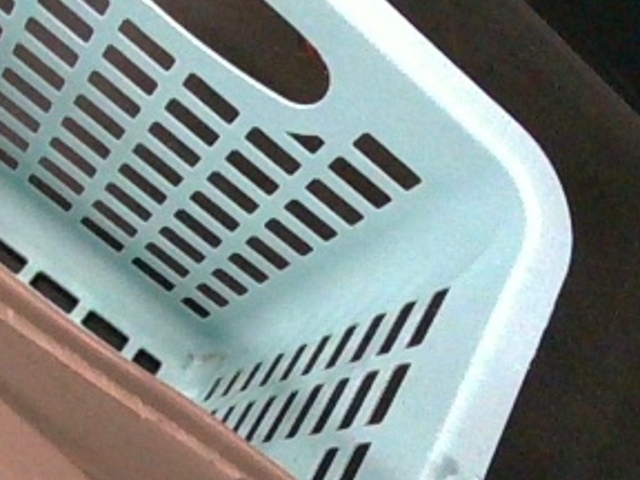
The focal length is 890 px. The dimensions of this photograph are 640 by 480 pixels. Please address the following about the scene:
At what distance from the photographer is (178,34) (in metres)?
0.29

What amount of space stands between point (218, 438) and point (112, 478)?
0.01 metres

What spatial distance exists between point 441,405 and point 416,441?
0.01m

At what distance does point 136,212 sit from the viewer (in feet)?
1.21

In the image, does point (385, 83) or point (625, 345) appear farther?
point (625, 345)

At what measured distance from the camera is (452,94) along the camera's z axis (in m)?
0.28

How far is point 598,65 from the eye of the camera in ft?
2.19

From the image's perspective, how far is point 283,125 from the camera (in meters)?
0.30

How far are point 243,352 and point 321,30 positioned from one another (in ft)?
0.55

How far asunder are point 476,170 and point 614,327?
34.2 centimetres

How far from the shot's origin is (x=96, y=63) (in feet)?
1.04

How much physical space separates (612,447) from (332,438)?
0.33 meters

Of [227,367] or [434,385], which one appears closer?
[434,385]

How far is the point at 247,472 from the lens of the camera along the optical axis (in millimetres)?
86

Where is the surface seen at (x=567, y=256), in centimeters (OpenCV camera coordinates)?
(7.6, 0.5, 27.3)

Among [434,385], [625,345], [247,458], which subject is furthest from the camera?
[625,345]

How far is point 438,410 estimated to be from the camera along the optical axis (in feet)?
0.79

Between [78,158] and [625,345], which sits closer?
[78,158]

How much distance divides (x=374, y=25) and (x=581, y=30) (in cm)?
43.0

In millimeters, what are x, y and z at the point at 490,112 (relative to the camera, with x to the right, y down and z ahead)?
(54, -40, 284)

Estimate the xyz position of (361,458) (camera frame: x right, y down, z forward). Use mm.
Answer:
(12, 64, 255)

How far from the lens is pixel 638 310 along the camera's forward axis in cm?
60.1

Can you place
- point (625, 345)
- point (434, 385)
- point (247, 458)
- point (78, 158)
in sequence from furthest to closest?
point (625, 345) → point (78, 158) → point (434, 385) → point (247, 458)
